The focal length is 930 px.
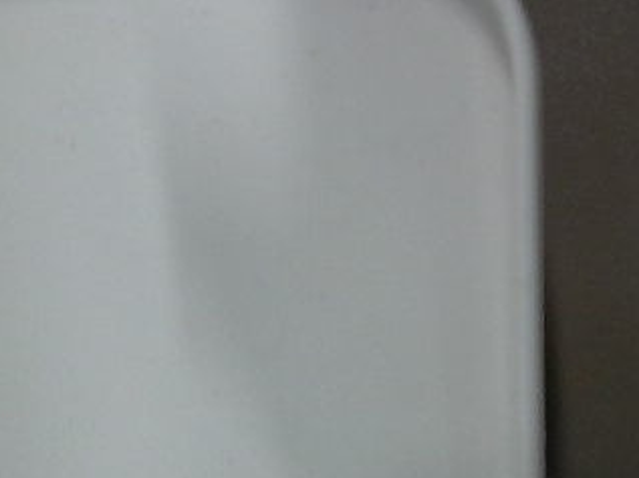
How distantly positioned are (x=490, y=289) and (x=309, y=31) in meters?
0.068

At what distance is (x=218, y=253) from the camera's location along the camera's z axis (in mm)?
211

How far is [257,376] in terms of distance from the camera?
210mm

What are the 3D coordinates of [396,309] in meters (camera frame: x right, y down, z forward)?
(0.016, 0.015, 0.199)

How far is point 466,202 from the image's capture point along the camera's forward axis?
194mm

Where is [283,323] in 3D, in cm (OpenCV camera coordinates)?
(-0.8, 1.8, 20.7)

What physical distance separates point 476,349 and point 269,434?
0.161ft

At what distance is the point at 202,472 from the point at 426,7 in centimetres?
11.3

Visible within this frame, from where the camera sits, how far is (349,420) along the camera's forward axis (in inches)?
7.99

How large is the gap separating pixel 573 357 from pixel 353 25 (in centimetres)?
10.4

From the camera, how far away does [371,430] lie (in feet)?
0.660

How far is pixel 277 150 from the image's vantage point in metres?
0.205

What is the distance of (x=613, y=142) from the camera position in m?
0.226

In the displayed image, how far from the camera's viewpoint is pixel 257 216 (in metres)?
0.208

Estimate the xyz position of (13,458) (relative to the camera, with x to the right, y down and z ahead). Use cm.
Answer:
(-7.0, 5.0, 23.0)

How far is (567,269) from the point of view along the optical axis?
0.770 feet

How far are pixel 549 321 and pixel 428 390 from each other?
0.183 ft

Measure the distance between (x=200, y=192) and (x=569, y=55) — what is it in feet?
0.315
